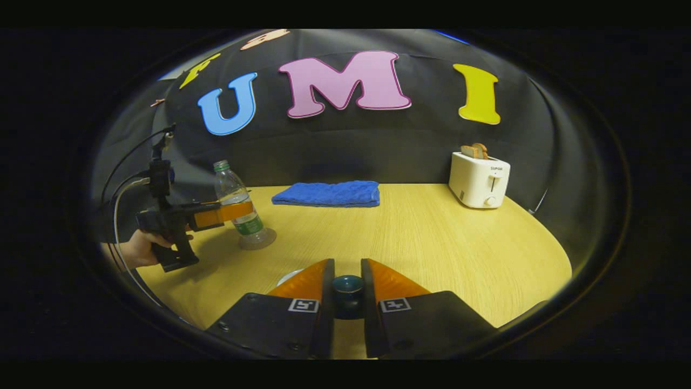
### Of the teacup lid at (347, 289) and the surface at (474, 148), which one is farther from the camera?
surface at (474, 148)

### Of the bottle at (250, 226) and the surface at (415, 257), which one is farther from the camera?
bottle at (250, 226)

### Of the surface at (212, 190) and the surface at (319, 266), which one is farther from the camera?
surface at (212, 190)

### Of the surface at (373, 258) and the surface at (431, 178), which one is farther from the camera?
surface at (431, 178)

### Depth estimate for the surface at (446, 297), please. Report lengths in centimetres. Number only.
6.1

